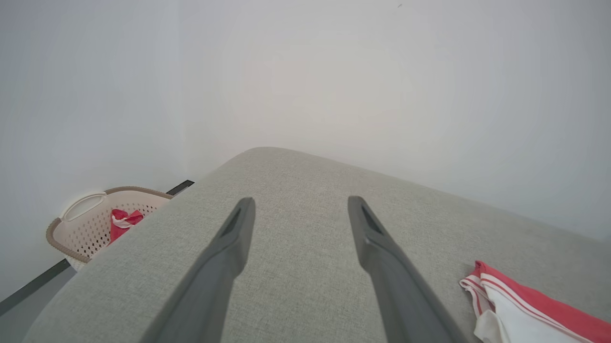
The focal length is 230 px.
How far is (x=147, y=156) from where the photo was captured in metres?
0.790

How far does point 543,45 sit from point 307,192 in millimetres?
593

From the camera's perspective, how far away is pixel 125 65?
62.1 cm

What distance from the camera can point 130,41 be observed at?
60.8 centimetres

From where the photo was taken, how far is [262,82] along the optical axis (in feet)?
2.278

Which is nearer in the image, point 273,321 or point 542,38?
point 273,321

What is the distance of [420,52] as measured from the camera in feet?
1.795

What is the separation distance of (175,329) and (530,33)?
2.400 ft

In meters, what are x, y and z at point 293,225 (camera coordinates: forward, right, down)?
(0.332, -0.013, 0.084)

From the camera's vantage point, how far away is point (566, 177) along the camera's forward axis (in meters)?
0.558

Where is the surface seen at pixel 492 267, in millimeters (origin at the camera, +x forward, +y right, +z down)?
(291, 241, 131)

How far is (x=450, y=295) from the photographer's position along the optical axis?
25.9cm

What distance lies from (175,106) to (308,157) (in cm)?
56.3

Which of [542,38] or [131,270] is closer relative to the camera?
[131,270]

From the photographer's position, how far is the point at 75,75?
0.529m

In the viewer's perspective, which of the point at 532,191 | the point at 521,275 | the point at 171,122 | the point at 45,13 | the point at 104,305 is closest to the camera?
the point at 104,305

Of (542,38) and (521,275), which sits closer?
(521,275)

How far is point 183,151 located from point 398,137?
2.556 feet

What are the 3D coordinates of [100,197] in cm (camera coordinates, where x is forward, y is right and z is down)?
(68.9, -60.4, 9.7)

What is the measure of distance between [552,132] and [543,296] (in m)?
0.468

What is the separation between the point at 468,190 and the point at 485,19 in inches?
16.77

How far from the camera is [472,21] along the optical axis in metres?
0.493

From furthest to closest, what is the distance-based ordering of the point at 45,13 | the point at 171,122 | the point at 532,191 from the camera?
the point at 171,122 > the point at 532,191 > the point at 45,13
